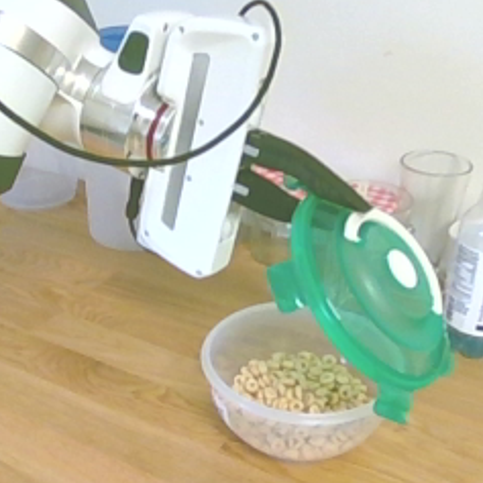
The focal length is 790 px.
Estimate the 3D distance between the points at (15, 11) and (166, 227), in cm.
19.7
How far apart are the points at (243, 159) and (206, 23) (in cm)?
9.9
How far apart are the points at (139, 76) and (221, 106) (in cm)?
6.4
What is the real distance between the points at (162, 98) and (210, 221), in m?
0.098
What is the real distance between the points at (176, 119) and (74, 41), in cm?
9.2
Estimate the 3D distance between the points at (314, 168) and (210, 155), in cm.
7.7
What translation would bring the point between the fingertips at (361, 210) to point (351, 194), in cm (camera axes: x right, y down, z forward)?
-0.8, -1.1, -0.6
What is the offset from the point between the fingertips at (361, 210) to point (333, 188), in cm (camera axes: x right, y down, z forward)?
-2.1, -1.5, -0.6
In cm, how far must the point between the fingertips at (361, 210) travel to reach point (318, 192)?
3.2
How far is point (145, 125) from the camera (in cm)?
58.9
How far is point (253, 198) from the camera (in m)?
0.581
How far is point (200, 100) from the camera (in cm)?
57.0
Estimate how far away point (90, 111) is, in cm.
59.5
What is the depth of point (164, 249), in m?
0.634
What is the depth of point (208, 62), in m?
0.556
